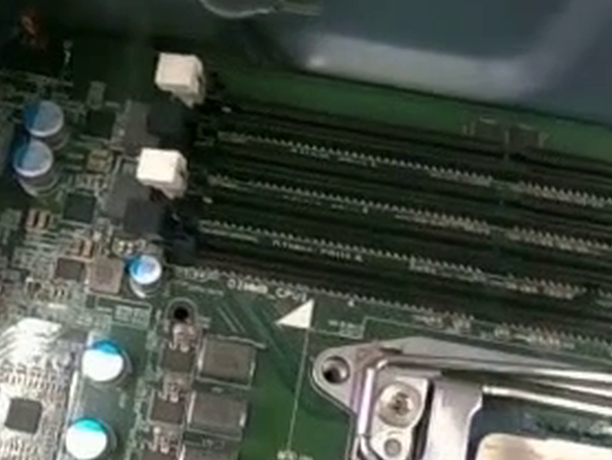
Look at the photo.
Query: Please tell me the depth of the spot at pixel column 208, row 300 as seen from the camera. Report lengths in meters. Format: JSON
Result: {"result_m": 0.175}
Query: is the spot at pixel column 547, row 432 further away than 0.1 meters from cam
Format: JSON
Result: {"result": true}
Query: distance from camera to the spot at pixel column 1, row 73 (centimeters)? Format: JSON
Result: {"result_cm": 18.5}
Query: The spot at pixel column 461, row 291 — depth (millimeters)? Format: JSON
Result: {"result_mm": 179}
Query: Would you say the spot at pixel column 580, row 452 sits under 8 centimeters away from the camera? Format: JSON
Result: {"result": false}
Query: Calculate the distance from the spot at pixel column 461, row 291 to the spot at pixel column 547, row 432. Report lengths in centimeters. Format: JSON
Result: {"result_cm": 3.2}
